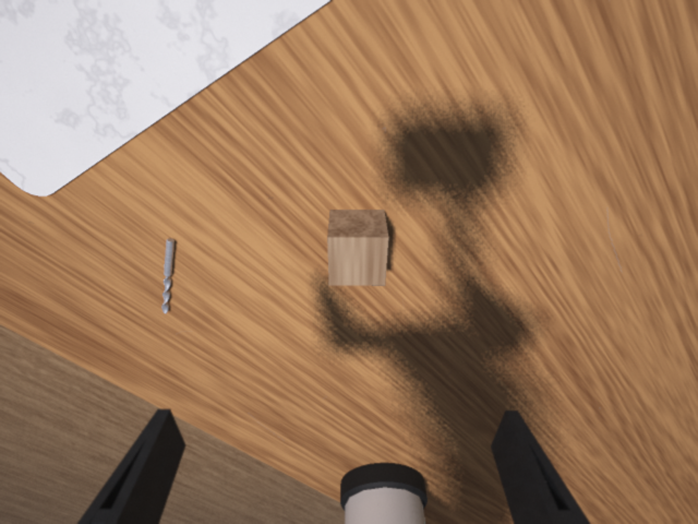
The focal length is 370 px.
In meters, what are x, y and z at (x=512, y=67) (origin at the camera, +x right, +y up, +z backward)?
(0.075, 0.089, -0.171)

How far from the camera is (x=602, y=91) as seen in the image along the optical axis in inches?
6.96

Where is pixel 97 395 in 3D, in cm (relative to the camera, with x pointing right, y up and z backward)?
(-101.4, -53.9, -150.7)

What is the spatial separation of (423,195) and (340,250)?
0.057 m

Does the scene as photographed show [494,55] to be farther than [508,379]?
No

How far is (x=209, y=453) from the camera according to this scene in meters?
1.762

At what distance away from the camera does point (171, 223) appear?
21.8cm

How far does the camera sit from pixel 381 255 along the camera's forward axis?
0.635ft

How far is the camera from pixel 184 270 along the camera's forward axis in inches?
9.35

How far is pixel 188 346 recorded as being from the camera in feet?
0.913

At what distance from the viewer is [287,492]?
6.532 ft

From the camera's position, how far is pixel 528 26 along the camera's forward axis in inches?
6.37

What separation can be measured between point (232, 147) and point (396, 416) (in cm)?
25.9

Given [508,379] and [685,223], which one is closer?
[685,223]

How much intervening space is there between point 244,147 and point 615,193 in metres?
0.203

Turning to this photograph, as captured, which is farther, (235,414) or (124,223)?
(235,414)

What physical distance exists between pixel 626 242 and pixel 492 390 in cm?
15.1

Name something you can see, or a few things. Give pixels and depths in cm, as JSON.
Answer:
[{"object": "block", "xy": [357, 248], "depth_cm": 19.1}]
